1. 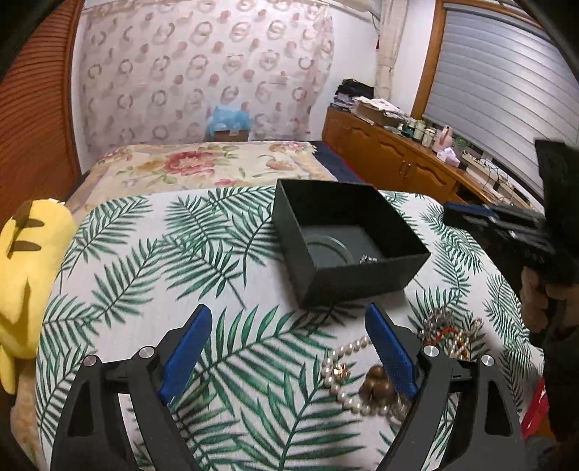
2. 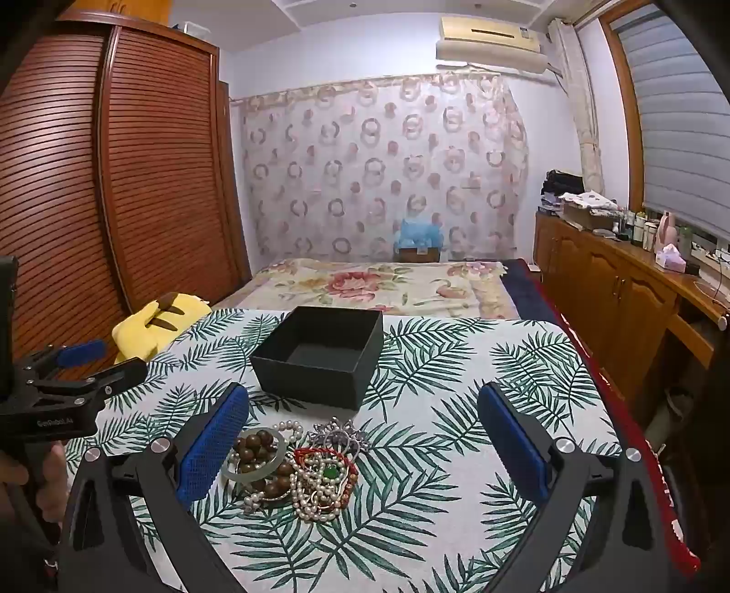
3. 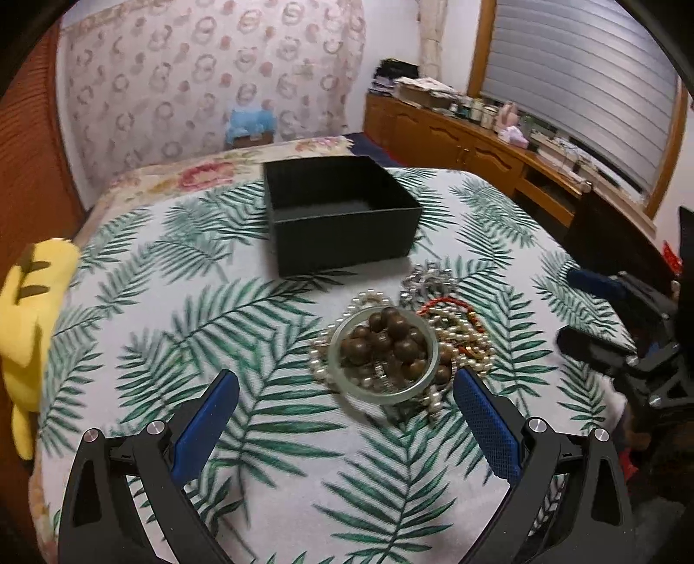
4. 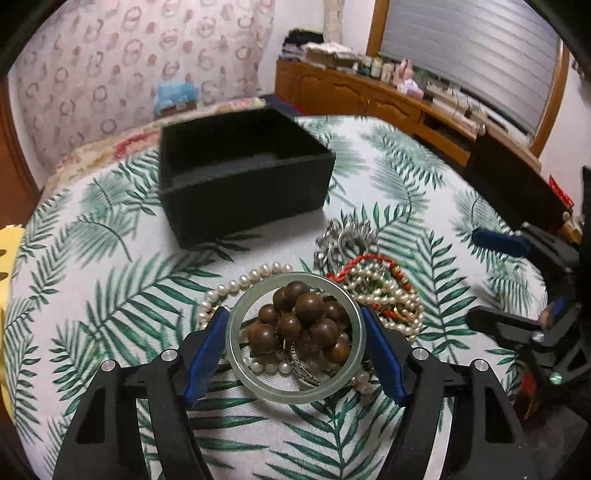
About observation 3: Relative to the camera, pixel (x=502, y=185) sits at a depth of 113.1 cm.
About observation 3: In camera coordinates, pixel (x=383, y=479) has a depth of 12.7 cm.
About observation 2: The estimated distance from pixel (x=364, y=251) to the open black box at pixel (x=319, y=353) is 195.2 cm.
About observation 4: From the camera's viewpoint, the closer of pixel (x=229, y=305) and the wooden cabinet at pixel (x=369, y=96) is pixel (x=229, y=305).
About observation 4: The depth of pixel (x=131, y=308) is 12.6 cm.
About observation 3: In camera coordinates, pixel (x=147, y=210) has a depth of 28.1 cm.
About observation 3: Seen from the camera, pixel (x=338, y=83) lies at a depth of 163.5 cm.
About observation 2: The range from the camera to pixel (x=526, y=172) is 174.0 cm.
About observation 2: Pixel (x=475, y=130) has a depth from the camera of 168.7 cm.
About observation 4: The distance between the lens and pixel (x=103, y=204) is 18.2 cm.
